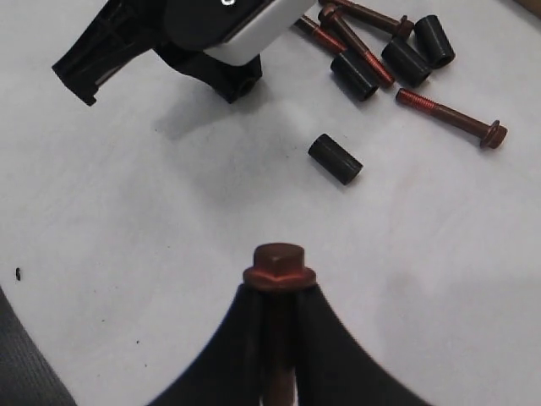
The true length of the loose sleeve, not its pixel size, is 3.5 centimeters.
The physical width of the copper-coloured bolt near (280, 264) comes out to 1.6 centimeters.
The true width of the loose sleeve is 1.7 centimeters.
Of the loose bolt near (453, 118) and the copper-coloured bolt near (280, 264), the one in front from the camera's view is the copper-coloured bolt.
